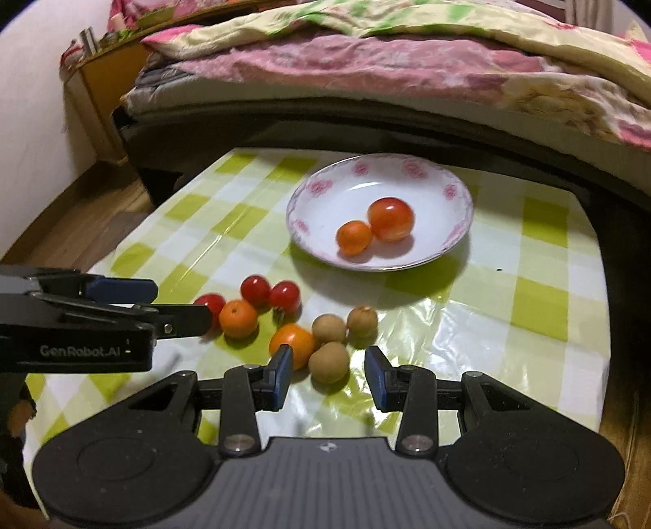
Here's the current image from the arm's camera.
### I need the actual distance from the point at (158, 118) to the point at (395, 519), not the on-screen one.
32.8 in

### I want the one farther from the camera, the point at (274, 200) or the point at (158, 118).
The point at (158, 118)

### camera to the point at (399, 43) distance pls
10.9 in

### camera to the point at (302, 269) distance pls
11.5 in

### Tell me the distance from the viewpoint to the point at (161, 92).
20.2 in

